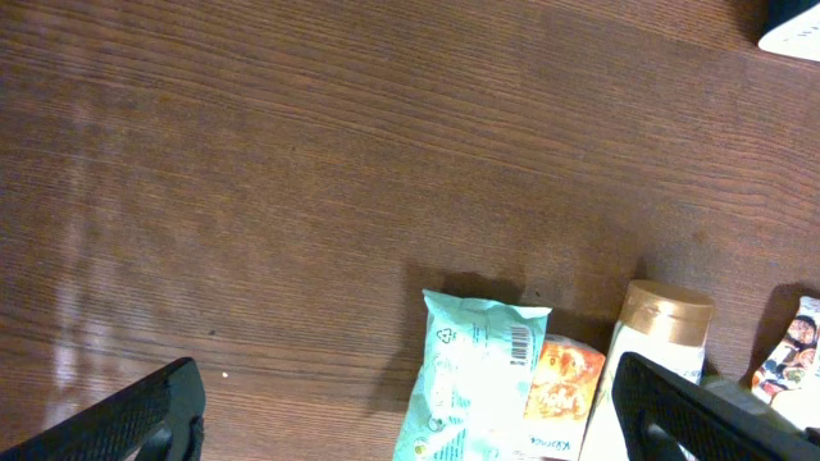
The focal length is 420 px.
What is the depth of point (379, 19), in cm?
25.5
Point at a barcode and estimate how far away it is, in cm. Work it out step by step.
Position in the image: (519, 332)
Edge pixels: (520, 327), (520, 365)
Apparent span = 365 − 327 = 38 px
True span ≈ 2.3 cm
Depth = focal length × true span ÷ apparent span = 420 × 2.3 ÷ 38 = 25.4 cm
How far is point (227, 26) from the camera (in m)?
0.25
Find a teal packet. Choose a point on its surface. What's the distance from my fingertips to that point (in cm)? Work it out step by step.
Where the fingertips would meet: at (407, 378), depth ≈ 9.5 cm
Teal packet: at (484, 333), depth ≈ 24.7 cm
Forward = object depth − fingertip depth = 24.7 − 9.5 = 15.2 cm
Right of the fingertips ≈ 4.5 cm
Down from the fingertips ≈ 2.7 cm
Total distance = √(forward² + right² + down²) = √(15.2² + 4.5² + 2.7²) = 16.1 cm
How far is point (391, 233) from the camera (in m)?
0.27
